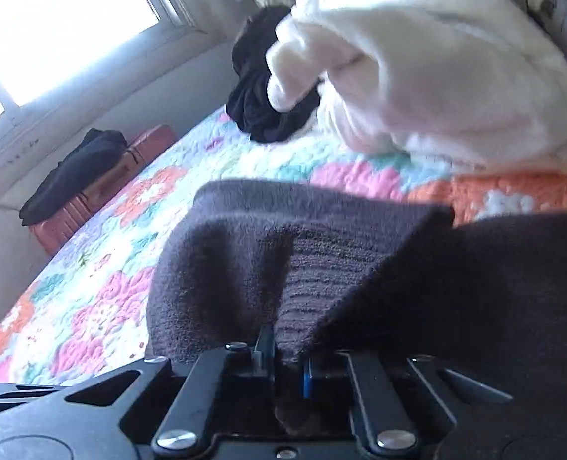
closer one? the white fleece garment at x=430, y=64 / point x=59, y=257
A) the white fleece garment at x=430, y=64 B) point x=59, y=257
=> A
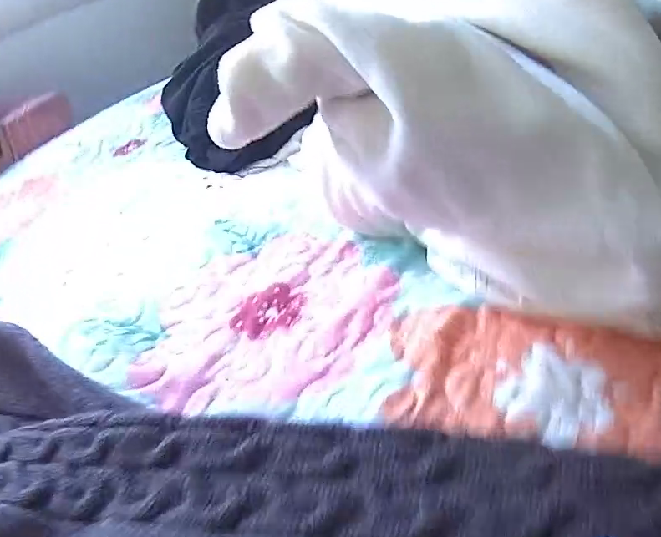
closer one? the white fleece garment at x=500, y=104 / point x=5, y=230
A) the white fleece garment at x=500, y=104 B) point x=5, y=230
=> A
